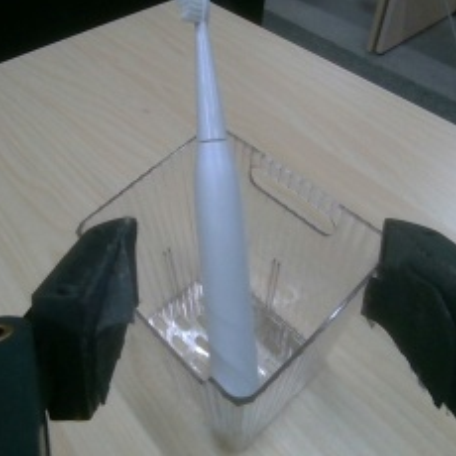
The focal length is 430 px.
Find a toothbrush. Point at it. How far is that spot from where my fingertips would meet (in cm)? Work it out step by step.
Where the fingertips would meet: pixel (251, 243), depth ≈ 11.2 cm
Toothbrush: pixel (219, 213), depth ≈ 20.6 cm
Forward = object depth - fingertip depth = 20.6 - 11.2 = 9.4 cm
Right of the fingertips ≈ -0.8 cm
Down from the fingertips ≈ -0.9 cm
Total distance = √(forward² + right² + down²) = √(9.4² + (-0.8)² + (-0.9)²) = 9.5 cm
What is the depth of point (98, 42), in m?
0.510
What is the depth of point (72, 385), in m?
0.068
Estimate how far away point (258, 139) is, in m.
0.391
